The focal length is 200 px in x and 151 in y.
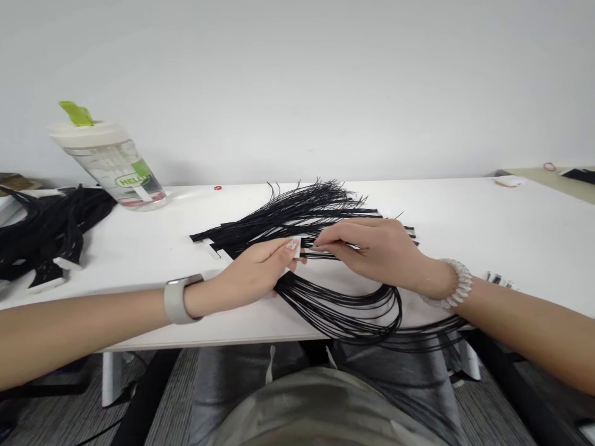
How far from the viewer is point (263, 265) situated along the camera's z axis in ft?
0.625

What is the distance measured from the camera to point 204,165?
1.256 metres

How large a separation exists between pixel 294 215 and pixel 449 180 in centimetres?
40.9

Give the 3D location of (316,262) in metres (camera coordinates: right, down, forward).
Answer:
(0.026, 0.072, 0.278)

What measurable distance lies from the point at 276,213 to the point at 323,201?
103mm

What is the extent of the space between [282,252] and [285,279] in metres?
0.038

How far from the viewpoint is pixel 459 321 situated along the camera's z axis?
205 mm

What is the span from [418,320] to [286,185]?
0.404 meters

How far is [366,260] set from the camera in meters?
0.183

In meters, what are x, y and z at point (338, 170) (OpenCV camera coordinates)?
(0.275, -0.468, 1.351)

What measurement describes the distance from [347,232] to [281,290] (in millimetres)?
106

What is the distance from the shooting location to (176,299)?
0.177 metres

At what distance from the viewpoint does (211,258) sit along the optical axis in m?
0.276

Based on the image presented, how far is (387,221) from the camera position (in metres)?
0.179

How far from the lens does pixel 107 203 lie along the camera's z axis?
395 millimetres

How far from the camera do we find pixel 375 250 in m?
0.169

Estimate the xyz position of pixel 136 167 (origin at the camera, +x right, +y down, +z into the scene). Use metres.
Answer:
(-0.278, -0.127, 0.348)
